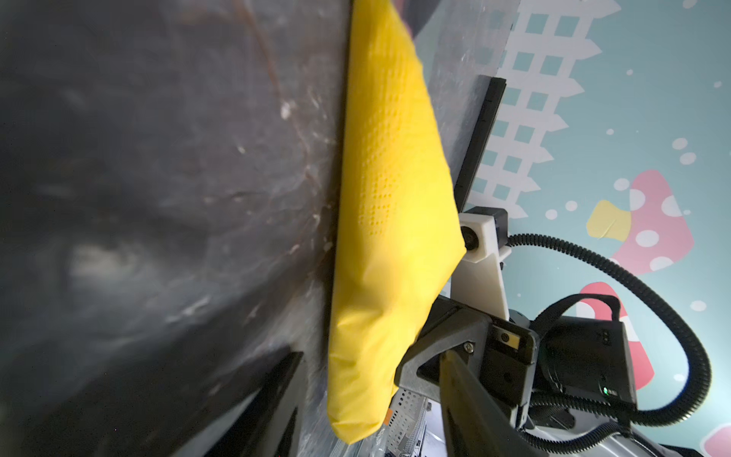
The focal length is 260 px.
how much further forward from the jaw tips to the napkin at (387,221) Roughly 1.4 centimeters
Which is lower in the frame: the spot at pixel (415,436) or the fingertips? The spot at pixel (415,436)
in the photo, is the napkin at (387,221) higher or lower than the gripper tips Higher
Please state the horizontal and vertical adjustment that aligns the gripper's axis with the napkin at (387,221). Right by 0.7 centimeters, up by 4.9 centimeters
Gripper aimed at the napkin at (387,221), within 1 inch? No
